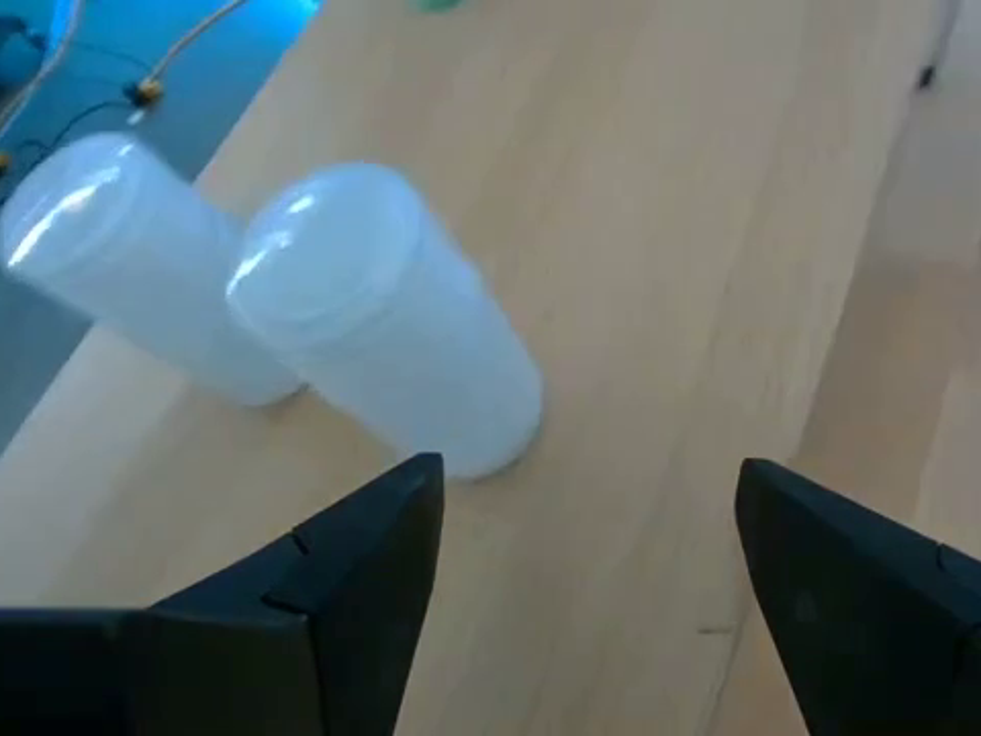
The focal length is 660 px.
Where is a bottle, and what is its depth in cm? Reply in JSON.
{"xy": [356, 289], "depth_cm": 9.3}
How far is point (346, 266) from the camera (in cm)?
9.4
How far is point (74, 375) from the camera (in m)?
0.19
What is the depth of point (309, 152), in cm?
20.2
